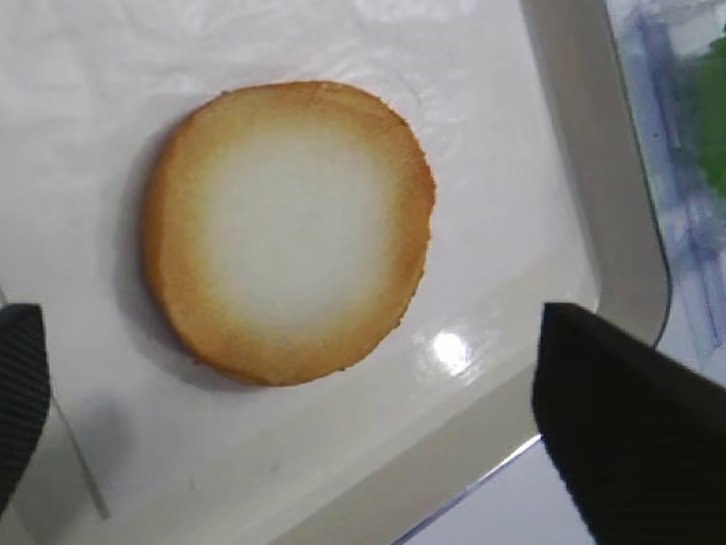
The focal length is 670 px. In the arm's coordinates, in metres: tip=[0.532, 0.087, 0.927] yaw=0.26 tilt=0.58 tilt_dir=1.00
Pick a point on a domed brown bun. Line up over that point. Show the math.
Domed brown bun: pixel (292, 194)
Spot straight below the gripper: (170, 293)
Error right in the image: about 0.041 m
Error up in the image: about 0.029 m
Image right, in the arm's axes = (cos(yaw), sin(yaw)) = (cos(0.26), sin(0.26)) = (0.966, 0.257)
Image up, in the arm's axes = (-sin(yaw), cos(yaw)) = (-0.257, 0.966)
Move = error right * image right + error up * image up = 0.041 * (0.966, 0.257) + 0.029 * (-0.257, 0.966) = (0.032, 0.039) m
New position = tip + move = (0.532, 0.087) + (0.032, 0.039) = (0.564, 0.126) m
Distance to move = sqrt(0.032^2 + 0.039^2) = 0.050 m
Lined up to begin with (within 0.02 m)? 0.050 >= 0.02, so no
